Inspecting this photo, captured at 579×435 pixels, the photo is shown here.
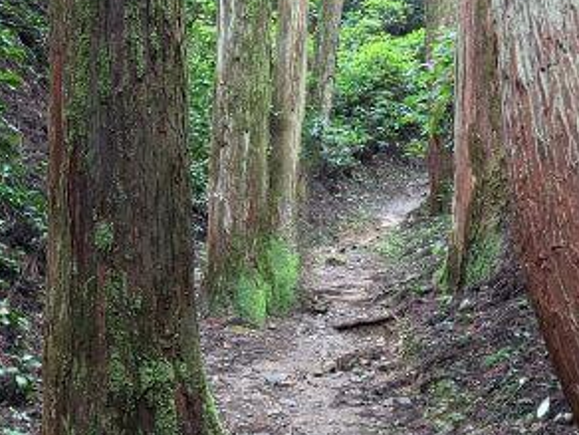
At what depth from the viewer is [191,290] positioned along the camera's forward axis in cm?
337

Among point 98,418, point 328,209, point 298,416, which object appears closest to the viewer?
point 98,418

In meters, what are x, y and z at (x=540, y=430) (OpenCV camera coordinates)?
(1.29, 1.09, 4.39)

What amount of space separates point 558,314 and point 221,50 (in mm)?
7098

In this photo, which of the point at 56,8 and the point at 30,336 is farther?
the point at 30,336

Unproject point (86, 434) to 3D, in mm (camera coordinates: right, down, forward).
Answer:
(-723, 773, 3118)

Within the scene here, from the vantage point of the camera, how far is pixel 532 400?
4.75 m

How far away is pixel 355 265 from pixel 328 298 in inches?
99.6

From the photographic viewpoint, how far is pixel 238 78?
339 inches

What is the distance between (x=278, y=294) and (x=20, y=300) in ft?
9.39

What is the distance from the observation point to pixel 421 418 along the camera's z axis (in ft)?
17.7

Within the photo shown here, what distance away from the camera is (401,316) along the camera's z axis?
7.81 metres

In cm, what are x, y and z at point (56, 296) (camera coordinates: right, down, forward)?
(-84, 29, 320)

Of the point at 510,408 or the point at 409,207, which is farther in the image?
the point at 409,207

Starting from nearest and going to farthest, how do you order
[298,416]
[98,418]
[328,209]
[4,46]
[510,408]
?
[98,418] → [510,408] → [298,416] → [4,46] → [328,209]

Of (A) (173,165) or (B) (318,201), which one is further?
(B) (318,201)

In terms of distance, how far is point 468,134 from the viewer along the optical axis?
7.24 metres

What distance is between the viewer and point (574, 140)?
1890 millimetres

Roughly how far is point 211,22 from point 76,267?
13281mm

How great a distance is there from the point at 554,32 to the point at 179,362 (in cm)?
192

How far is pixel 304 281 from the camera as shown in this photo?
10299mm

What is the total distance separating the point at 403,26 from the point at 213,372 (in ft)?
65.5

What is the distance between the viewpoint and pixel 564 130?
6.25ft
